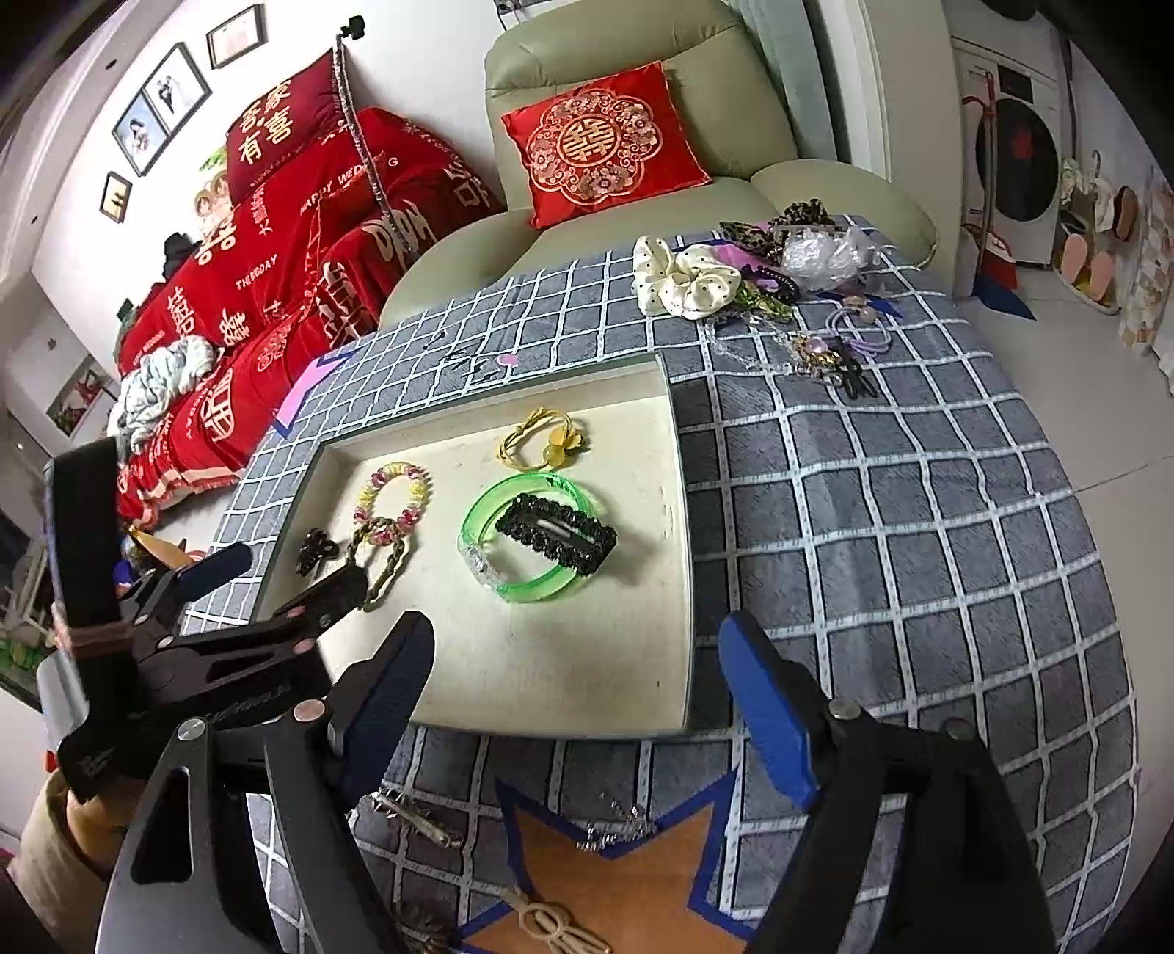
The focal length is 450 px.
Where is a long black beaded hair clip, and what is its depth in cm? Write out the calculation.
Position in the image: (552, 528)
Edges: (544, 554), (569, 507)
Span in the image = sqrt((569 - 544)^2 + (554 - 507)^2) = 53 px
True span: about 2.7 cm
Distance from the camera = focal length * true span / span in the image = 450 * 2.7 / 53 = 22.9 cm
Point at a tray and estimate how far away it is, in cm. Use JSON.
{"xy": [596, 660], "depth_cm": 20.0}
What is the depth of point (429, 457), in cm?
32.2
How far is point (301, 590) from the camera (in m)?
0.293
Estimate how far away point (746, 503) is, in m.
0.221
